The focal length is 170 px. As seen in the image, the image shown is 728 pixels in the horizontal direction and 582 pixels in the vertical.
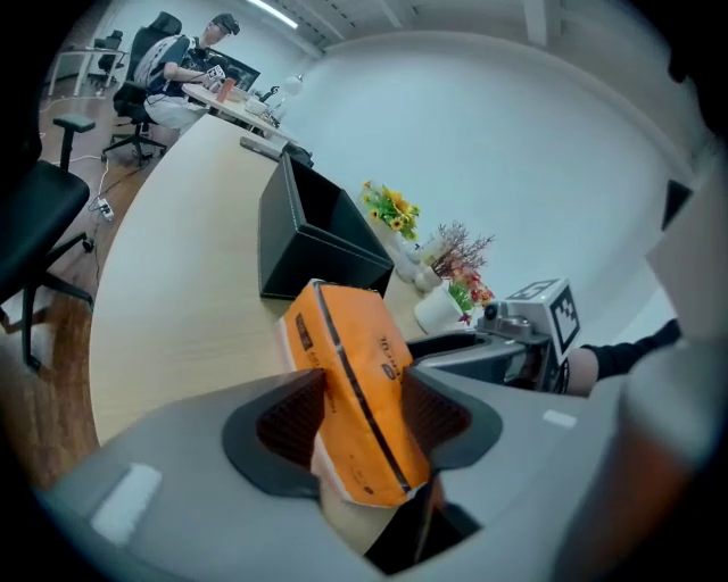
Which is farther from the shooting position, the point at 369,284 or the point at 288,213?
the point at 369,284

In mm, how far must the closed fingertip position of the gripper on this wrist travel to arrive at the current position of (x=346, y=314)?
43

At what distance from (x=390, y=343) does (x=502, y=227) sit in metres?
1.022

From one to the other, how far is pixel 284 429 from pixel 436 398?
0.079 m

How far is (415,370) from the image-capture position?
0.340 ft

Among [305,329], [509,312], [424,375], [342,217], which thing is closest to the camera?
[424,375]

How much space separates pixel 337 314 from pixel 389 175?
1356 millimetres

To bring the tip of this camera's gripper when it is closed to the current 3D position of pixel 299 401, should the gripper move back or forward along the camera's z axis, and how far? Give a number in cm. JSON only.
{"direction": "back", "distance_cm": 2.8}

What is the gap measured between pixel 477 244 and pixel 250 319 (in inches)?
23.53

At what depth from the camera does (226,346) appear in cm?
11.0

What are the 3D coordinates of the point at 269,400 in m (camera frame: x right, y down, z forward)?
(-0.042, 0.050, 0.063)

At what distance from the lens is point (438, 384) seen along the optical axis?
82 mm

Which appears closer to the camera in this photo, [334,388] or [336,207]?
[334,388]

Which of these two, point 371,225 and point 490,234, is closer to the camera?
point 371,225

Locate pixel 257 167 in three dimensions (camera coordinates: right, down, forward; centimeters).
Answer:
(-25.1, -28.8, 32.3)

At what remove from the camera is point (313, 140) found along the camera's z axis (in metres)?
1.737

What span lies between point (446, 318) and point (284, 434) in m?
0.383

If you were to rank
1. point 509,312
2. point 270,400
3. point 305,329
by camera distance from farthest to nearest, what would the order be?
point 509,312
point 305,329
point 270,400

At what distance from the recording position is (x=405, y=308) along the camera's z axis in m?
0.403

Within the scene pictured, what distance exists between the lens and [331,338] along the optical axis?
3.98 inches

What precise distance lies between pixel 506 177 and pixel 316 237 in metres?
1.181

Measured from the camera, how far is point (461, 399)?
0.207 ft

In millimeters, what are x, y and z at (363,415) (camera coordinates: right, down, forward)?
(0, 75, 88)

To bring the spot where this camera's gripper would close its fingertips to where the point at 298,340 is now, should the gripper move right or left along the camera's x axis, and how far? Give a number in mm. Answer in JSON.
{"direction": "left", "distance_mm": 60}

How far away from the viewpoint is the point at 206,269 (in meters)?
0.129

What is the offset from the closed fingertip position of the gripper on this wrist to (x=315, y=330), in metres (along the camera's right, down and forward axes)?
(-0.042, -0.023, 0.011)

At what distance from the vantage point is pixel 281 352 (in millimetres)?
140
